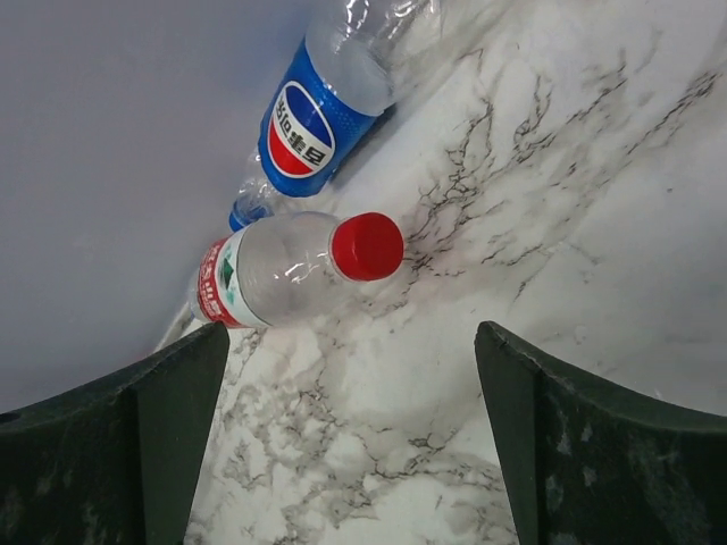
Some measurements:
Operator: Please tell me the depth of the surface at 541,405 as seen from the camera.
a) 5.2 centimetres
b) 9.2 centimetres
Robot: b) 9.2 centimetres
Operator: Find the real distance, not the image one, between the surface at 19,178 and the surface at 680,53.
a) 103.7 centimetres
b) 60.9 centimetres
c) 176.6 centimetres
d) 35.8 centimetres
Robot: d) 35.8 centimetres
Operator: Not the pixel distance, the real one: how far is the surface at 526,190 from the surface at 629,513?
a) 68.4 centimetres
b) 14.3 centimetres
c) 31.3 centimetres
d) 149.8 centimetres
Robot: b) 14.3 centimetres
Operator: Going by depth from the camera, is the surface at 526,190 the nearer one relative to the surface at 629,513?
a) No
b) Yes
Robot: a) No
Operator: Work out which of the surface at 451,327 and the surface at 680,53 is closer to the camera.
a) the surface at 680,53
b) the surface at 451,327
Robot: a) the surface at 680,53
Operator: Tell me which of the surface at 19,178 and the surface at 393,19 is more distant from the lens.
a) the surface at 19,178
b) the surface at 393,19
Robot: a) the surface at 19,178
